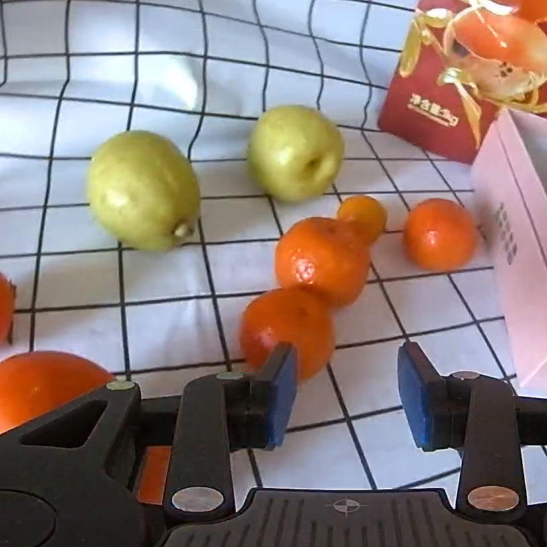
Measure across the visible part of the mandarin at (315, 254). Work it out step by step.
Actual size: about 4.7 cm
Edge pixels: (279, 240), (368, 275)
Apparent size = sqrt((368 - 279)^2 + (275 - 240)^2) = 96 px
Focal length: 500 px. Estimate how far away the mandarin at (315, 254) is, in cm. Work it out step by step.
Distance from the camera = focal length * actual size / apparent size = 500 * 4.7 / 96 = 24.5 cm
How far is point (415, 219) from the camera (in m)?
0.290
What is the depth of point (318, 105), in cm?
37.1
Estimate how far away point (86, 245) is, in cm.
25.0
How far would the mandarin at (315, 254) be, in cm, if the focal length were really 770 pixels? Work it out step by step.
Distance from the camera = focal length * actual size / apparent size = 770 * 4.7 / 96 = 37.7 cm
